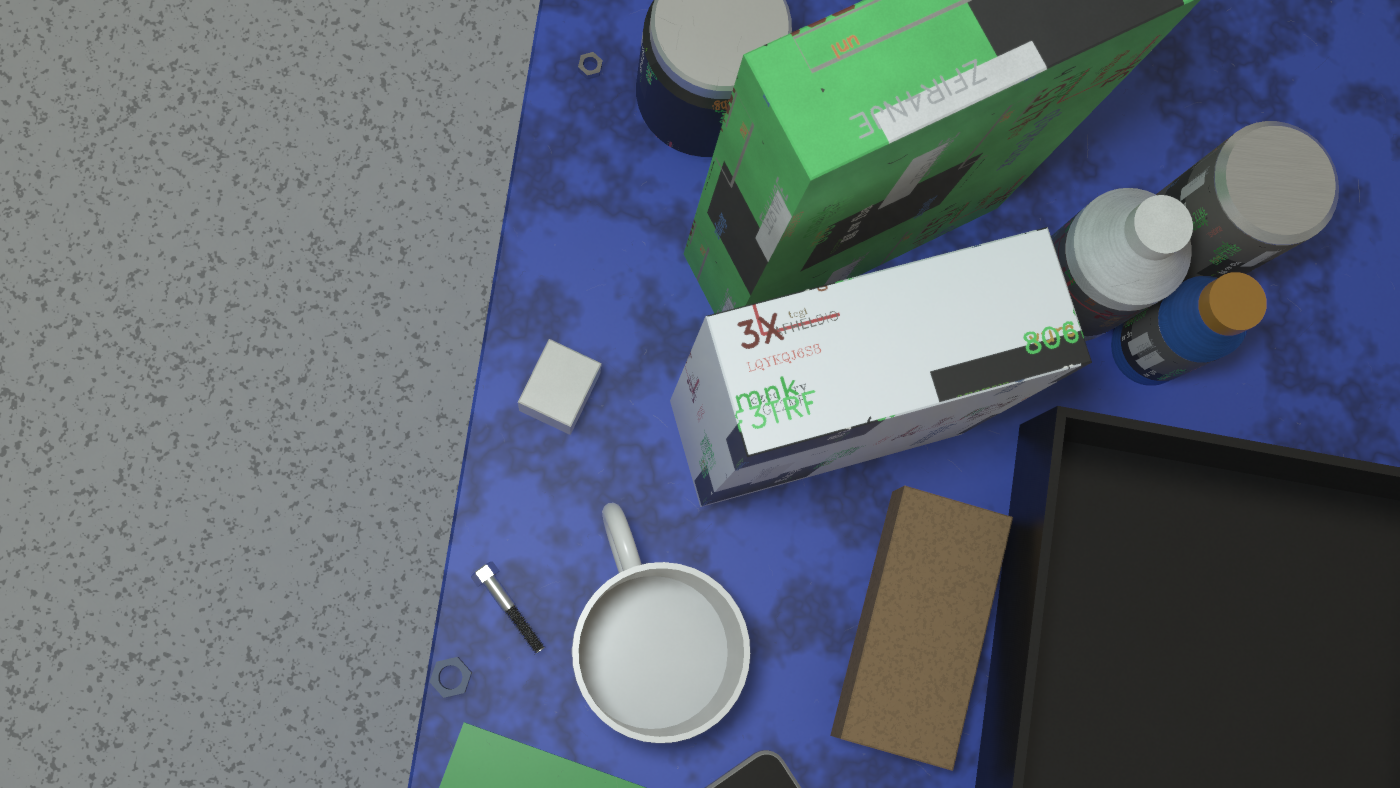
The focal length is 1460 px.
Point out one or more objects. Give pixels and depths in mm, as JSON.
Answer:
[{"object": "bottle", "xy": [1123, 256], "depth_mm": 740}, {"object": "nut", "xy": [591, 58], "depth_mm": 844}]

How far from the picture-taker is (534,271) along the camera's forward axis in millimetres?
824

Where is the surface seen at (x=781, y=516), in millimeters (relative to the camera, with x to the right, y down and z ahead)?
(45, 68, 813)

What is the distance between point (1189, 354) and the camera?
0.769 meters

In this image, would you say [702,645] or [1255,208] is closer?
[1255,208]

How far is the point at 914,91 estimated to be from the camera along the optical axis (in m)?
0.558

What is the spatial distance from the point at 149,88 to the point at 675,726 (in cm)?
99.2

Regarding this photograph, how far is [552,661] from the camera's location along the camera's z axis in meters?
0.788

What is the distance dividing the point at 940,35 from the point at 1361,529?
17.83 inches

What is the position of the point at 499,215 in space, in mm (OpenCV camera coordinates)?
(-201, -179, 1467)

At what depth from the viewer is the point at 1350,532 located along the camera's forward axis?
83.8cm

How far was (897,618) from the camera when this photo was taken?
77.6cm

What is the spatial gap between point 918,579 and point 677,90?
11.35 inches

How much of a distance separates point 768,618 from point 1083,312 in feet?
0.783

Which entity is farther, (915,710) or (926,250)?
(926,250)

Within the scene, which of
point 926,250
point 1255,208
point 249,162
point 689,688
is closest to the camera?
point 1255,208

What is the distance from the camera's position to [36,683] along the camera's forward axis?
1.349 m

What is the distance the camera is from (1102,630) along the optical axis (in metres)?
0.815
